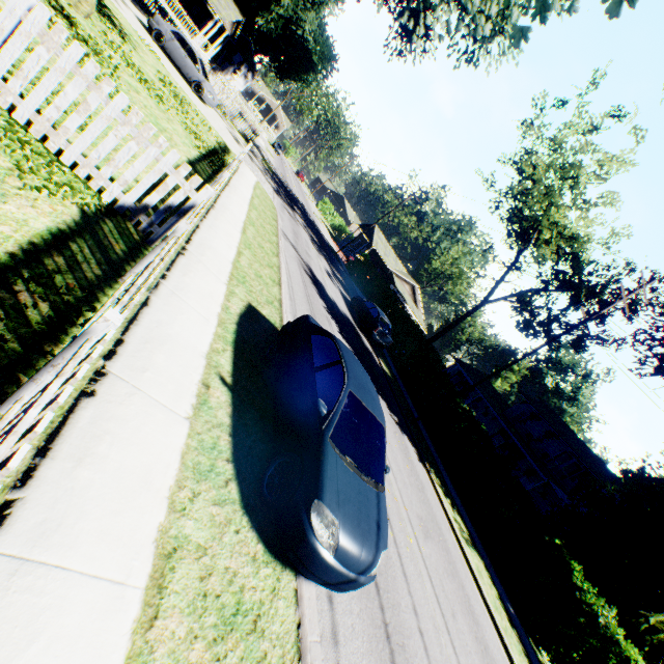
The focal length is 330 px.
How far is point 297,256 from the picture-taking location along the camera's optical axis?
17391 mm

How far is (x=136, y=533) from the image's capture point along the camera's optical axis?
2.82m

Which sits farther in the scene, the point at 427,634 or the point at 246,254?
the point at 246,254

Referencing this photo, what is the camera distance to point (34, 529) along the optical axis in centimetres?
229

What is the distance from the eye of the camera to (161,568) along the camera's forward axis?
2822 mm

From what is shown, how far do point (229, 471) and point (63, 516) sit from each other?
186cm

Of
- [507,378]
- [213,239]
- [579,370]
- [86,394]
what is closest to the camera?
[86,394]

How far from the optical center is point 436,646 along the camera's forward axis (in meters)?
6.02

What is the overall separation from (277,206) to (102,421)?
68.4 ft

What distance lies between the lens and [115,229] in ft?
17.5

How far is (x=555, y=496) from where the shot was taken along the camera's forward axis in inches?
1173

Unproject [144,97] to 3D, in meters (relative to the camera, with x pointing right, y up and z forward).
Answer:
(-6.28, 7.87, 11.12)

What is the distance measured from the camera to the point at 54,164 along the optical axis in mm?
4926

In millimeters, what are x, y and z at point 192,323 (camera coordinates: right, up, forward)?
(-2271, 143, 5402)

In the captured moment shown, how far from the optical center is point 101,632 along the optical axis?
2.27 meters

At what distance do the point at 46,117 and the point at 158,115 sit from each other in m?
7.84

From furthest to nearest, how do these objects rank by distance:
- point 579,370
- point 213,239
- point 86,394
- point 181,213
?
point 579,370, point 213,239, point 181,213, point 86,394

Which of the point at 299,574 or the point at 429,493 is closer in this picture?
the point at 299,574

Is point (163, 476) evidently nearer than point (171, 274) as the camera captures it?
Yes

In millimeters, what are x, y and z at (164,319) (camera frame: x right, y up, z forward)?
(-2450, 190, 4855)

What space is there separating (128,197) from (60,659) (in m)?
5.68

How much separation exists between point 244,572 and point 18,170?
5.63 meters

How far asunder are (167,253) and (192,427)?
2.08 meters
